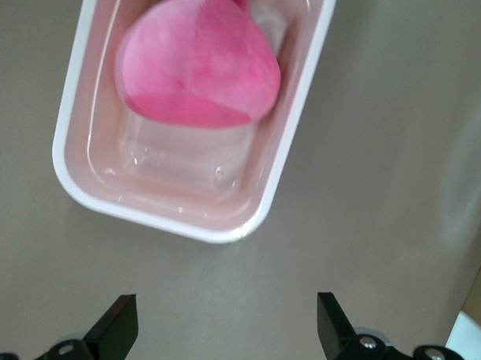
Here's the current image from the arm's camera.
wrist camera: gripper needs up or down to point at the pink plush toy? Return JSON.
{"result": "up"}
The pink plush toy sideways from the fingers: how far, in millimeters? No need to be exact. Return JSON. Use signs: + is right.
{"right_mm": -42}
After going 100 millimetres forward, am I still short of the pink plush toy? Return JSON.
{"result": true}
